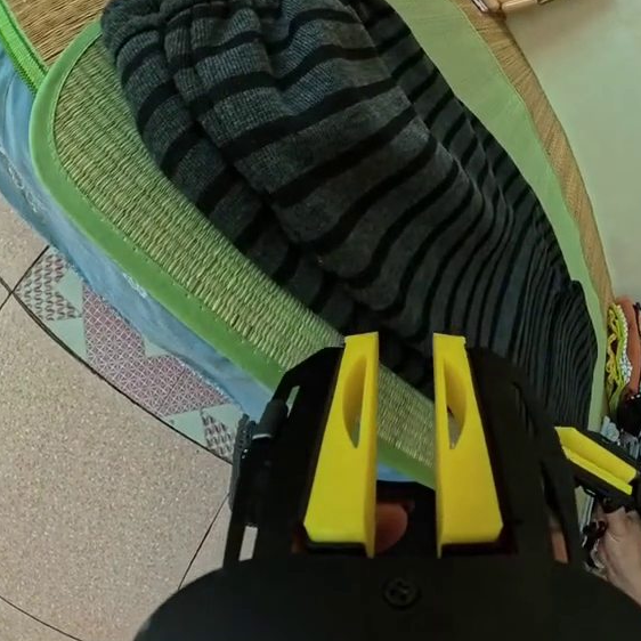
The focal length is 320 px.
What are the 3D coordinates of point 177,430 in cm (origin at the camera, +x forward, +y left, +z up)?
(81.5, 40.3, -28.3)

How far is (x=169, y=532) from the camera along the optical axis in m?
0.763

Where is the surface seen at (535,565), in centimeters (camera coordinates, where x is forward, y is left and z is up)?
(3.8, -3.7, -4.5)

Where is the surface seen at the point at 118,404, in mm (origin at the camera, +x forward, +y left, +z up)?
(749, 540, -198)

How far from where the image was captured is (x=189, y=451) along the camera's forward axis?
825mm

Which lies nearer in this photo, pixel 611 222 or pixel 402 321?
pixel 402 321

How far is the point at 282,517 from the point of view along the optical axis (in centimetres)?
6.4

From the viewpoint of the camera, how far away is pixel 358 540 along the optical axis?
58mm

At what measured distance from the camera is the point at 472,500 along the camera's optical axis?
0.058m

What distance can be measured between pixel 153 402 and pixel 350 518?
2.880 feet

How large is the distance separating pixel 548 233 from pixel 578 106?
0.600 metres

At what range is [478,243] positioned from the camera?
12.56 inches

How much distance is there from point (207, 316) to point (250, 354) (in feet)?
0.124

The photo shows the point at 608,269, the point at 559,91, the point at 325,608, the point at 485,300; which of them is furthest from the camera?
the point at 608,269

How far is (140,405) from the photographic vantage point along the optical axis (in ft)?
2.549

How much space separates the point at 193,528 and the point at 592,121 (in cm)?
167.4

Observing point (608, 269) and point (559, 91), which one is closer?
point (559, 91)

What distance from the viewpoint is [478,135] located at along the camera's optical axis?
362mm

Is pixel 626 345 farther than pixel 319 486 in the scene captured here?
Yes

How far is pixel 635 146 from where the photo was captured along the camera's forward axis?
553 mm

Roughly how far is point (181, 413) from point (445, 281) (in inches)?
30.90

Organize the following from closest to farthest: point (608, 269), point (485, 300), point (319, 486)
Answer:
point (319, 486) < point (485, 300) < point (608, 269)

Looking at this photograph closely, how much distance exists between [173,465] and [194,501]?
122 mm
